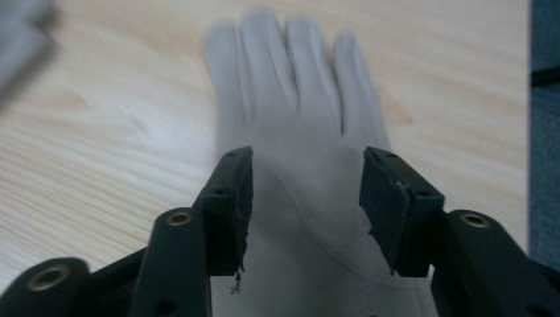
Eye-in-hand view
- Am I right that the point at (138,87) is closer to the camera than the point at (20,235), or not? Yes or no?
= No
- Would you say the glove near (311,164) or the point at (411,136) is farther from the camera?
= point at (411,136)
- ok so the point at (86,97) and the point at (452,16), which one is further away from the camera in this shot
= point at (452,16)
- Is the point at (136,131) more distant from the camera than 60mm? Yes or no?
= Yes
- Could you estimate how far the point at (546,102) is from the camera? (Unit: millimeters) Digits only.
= 955
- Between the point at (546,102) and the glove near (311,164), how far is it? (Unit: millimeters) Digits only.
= 1225
